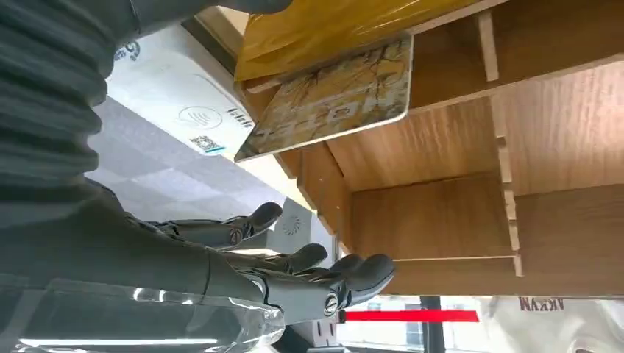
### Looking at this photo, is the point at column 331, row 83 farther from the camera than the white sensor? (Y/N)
N

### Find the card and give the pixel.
column 330, row 98

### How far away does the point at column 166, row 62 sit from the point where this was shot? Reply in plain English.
I'd estimate 18.1 cm.

